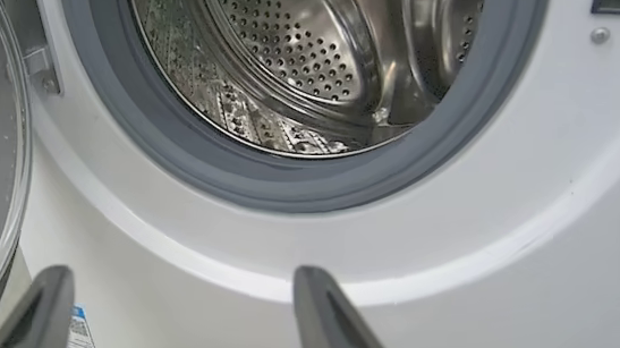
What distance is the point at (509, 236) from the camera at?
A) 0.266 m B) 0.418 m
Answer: B
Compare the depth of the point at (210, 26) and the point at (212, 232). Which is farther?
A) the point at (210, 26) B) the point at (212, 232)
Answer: A
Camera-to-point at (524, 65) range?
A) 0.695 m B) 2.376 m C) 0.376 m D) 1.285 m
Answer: C
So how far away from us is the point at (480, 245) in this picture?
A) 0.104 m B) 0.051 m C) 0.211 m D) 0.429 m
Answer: D
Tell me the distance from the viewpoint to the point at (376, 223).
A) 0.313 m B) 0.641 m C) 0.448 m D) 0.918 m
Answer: C
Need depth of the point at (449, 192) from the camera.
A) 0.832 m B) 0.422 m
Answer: B
